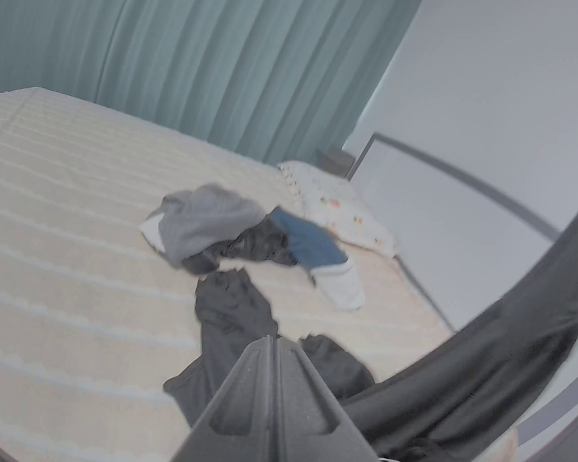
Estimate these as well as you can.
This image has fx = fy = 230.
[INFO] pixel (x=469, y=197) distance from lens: 718 millimetres
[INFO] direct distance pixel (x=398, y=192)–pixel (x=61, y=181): 1217 millimetres
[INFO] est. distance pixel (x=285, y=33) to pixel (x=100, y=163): 1289 millimetres
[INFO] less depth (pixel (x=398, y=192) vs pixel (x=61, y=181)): Pixel (x=61, y=181)
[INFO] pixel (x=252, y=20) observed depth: 1061 millimetres
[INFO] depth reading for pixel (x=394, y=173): 1094 millimetres
